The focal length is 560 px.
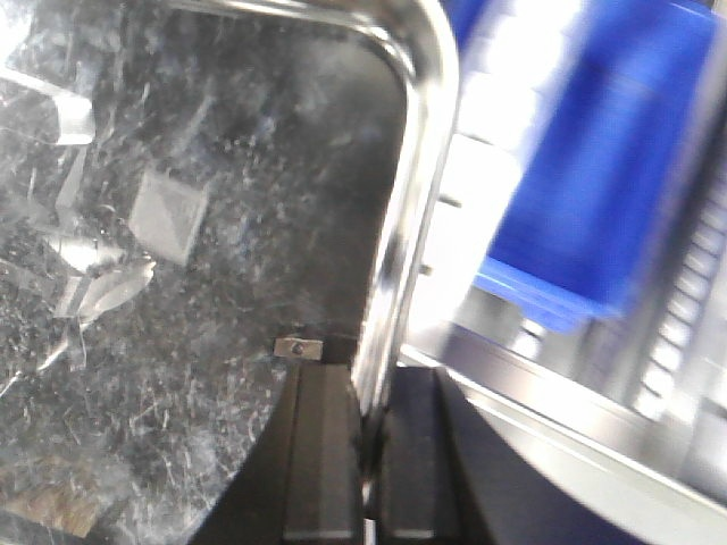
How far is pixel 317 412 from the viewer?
0.299ft

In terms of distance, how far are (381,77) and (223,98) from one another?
0.136ft

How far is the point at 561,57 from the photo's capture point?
0.334 meters

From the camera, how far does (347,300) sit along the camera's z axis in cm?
13.8

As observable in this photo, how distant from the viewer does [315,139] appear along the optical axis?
0.458 ft

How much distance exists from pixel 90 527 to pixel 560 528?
14.3cm

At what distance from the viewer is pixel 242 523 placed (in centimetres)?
6.7

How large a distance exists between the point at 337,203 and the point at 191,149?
0.041 meters

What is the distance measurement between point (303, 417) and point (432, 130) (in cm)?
6.9

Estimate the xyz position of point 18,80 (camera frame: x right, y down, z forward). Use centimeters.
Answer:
(-9.2, -4.7, 15.2)

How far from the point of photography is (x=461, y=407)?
0.308 feet

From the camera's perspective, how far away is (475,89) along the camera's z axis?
0.959ft

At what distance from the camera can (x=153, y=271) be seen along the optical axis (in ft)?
0.495

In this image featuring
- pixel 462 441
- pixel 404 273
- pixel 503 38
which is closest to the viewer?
pixel 462 441

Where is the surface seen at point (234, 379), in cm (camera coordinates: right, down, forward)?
(-3.3, 3.3, 14.6)

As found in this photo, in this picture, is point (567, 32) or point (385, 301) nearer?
point (385, 301)

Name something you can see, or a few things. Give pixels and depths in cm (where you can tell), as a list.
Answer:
- blue bin (613, 170)
- silver tray (172, 342): 15.1 cm

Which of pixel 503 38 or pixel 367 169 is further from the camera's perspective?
pixel 503 38
